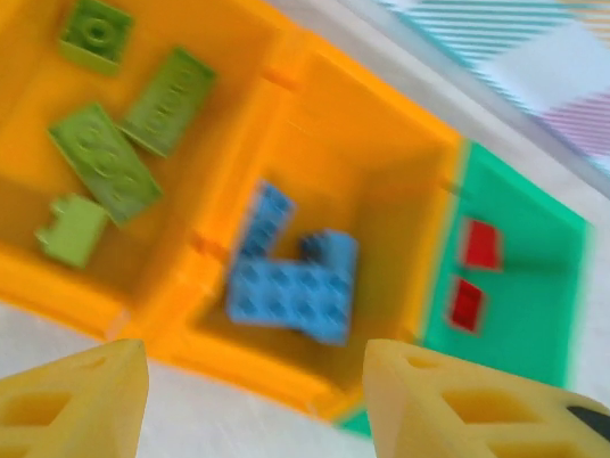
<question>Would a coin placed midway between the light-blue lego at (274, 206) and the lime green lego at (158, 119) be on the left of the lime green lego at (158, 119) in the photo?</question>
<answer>no</answer>
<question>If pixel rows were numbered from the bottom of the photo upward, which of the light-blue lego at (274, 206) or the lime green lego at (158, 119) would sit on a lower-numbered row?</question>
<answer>the light-blue lego</answer>
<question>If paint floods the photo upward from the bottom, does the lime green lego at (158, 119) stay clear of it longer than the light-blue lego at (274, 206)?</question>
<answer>yes</answer>
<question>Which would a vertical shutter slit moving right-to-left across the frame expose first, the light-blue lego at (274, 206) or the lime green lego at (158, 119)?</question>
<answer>the light-blue lego</answer>
